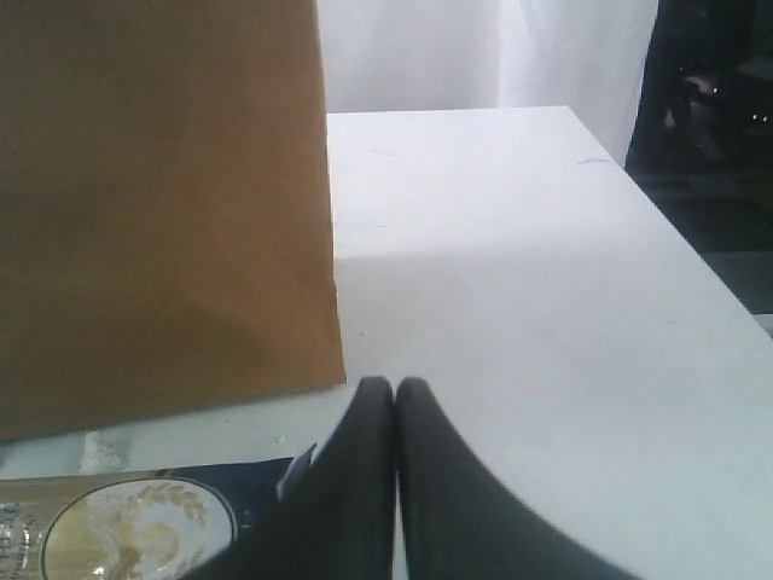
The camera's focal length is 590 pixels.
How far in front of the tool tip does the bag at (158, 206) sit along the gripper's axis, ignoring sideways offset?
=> 0.143 m
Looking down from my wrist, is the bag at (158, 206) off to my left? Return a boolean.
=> true
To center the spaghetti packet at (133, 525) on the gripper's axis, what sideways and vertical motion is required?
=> 0.113 m left, 0.134 m down
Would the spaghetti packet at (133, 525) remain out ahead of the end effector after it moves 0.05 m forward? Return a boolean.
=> true
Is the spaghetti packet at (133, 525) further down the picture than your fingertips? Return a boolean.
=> true
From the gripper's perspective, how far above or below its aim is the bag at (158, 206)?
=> 0.008 m up
